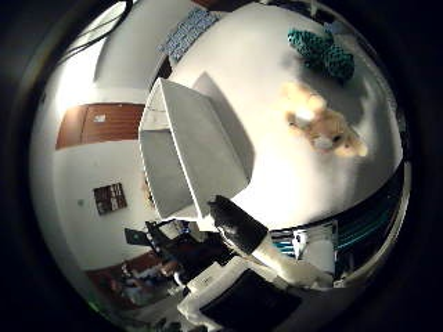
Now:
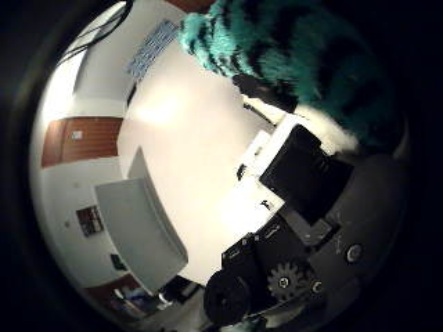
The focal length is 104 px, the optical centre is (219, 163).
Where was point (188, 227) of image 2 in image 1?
[268, 110]
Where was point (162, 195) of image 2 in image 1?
[234, 95]
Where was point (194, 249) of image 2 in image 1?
[270, 144]
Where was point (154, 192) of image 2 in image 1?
[221, 100]
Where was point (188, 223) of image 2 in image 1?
[268, 105]
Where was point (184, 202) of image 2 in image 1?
[265, 85]
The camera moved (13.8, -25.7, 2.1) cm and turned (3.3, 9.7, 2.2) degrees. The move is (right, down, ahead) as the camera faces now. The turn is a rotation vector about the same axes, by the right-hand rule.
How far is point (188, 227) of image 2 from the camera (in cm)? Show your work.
Same point in image 1: (268, 110)
Lens distortion: too large to triangulate
Estimated depth ≈ 21.0 cm
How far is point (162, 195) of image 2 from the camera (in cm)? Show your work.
Same point in image 1: (234, 95)
Lens distortion: too large to triangulate
Estimated depth ≈ 24.4 cm
